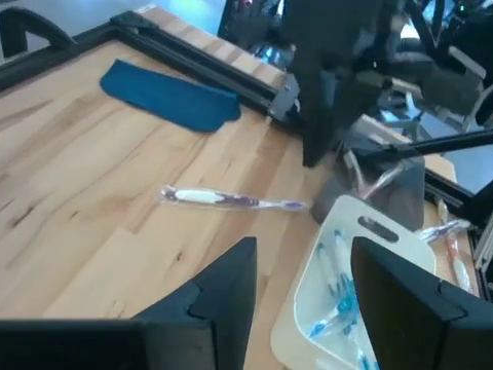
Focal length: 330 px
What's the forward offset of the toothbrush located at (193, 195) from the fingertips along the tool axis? Something like 294 millimetres.
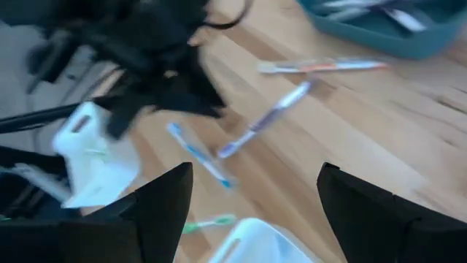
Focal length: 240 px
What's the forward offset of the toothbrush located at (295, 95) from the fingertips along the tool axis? Something like 262 millimetres.
